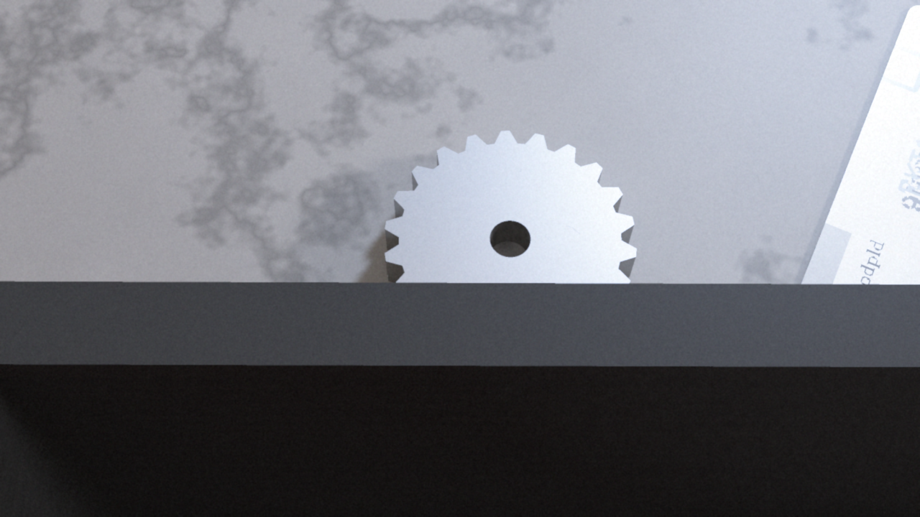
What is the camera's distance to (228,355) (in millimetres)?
122

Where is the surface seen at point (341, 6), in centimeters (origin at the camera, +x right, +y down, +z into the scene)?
(-2.8, -5.9, 28.8)

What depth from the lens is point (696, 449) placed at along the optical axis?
0.485 feet

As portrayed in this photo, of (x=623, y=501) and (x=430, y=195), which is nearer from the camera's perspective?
(x=623, y=501)

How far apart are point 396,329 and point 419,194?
0.438 feet

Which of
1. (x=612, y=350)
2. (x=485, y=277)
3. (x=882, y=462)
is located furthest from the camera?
(x=485, y=277)

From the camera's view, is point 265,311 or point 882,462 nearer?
point 265,311

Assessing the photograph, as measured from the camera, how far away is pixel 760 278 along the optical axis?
0.848 ft

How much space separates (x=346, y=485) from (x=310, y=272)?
0.331 ft

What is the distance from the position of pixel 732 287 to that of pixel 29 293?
72 mm

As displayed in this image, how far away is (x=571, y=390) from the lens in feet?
0.42

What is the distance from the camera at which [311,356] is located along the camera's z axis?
12.2cm

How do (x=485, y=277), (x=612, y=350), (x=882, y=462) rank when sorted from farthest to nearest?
(x=485, y=277), (x=882, y=462), (x=612, y=350)

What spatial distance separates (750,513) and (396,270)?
0.325ft

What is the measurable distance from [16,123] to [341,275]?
0.08 m

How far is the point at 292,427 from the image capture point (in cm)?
14.0

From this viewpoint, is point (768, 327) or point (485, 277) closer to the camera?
point (768, 327)

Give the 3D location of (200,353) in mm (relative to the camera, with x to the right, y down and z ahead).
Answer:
(-26, 9, 122)

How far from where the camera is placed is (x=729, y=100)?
0.910 ft

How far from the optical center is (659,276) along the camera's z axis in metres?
0.26

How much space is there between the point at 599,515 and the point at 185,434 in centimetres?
6.5

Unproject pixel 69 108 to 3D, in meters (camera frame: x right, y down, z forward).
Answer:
(-0.088, -0.034, 0.276)

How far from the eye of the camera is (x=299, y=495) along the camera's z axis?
16.7 centimetres
